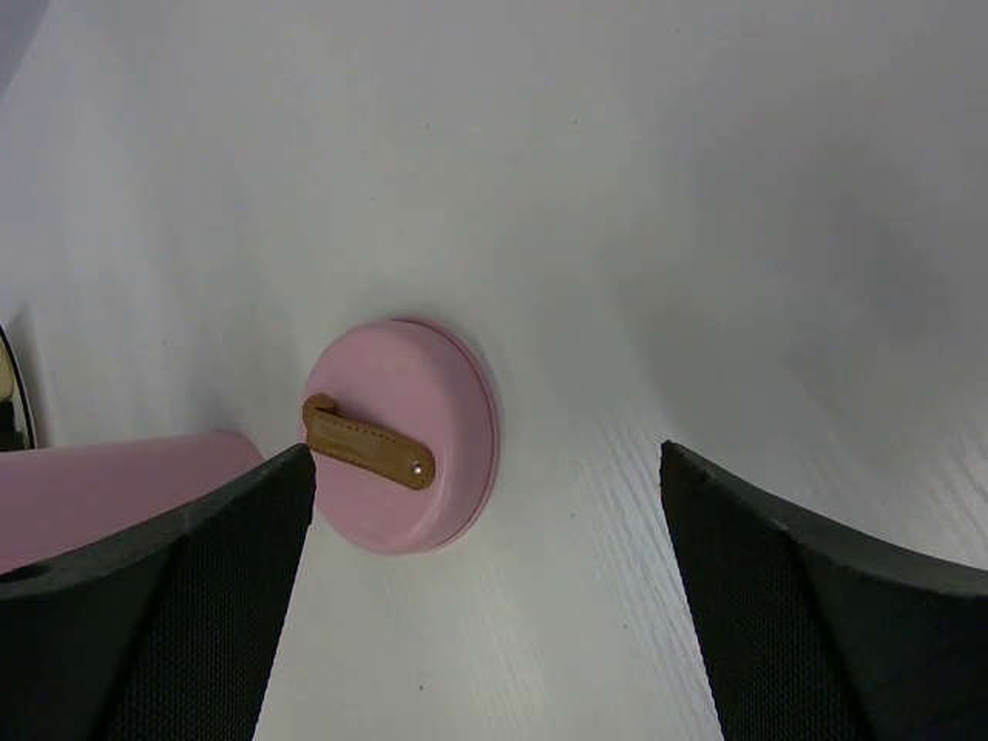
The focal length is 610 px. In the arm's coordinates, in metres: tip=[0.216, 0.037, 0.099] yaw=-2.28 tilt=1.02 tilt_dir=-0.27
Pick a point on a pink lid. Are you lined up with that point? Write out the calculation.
Pink lid: pixel (399, 377)
Going straight down, the gripper lands at: (622, 431)
Gap right in the picture ≈ -0.088 m
Gap up in the picture ≈ 0.021 m
Picture right, in the arm's axes = (cos(yaw), sin(yaw)) = (cos(-2.28), sin(-2.28)) = (-0.651, -0.759)
Picture up, in the arm's axes = (-sin(yaw), cos(yaw)) = (0.759, -0.651)
Move = gap right × picture right + gap up × picture up = -0.088 × (-0.651, -0.759) + 0.021 × (0.759, -0.651) = (0.073, 0.053) m
Goal = tip + move = (0.216, 0.037) + (0.073, 0.053) = (0.289, 0.090) m
Distance to move = √(0.073² + 0.053²) = 0.090 m
Lined up (within 0.02 m)? 0.090 ≥ 0.02, so no
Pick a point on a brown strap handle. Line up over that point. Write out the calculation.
Brown strap handle: pixel (372, 448)
Going straight down, the gripper lands at: (622, 431)
Gap right in the picture ≈ -0.098 m
Gap up in the picture ≈ -0.008 m
Picture right, in the arm's axes = (cos(yaw), sin(yaw)) = (cos(-2.28), sin(-2.28)) = (-0.651, -0.759)
Picture up, in the arm's axes = (-sin(yaw), cos(yaw)) = (0.759, -0.651)
Move = gap right × picture right + gap up × picture up = -0.098 × (-0.651, -0.759) + (-0.008) × (0.759, -0.651) = (0.058, 0.080) m
Goal = tip + move = (0.216, 0.037) + (0.058, 0.080) = (0.274, 0.117) m
Distance to move = √(0.058² + 0.080²) = 0.099 m
Lined up to begin with (within 0.02 m)? 0.099 ≥ 0.02, so no
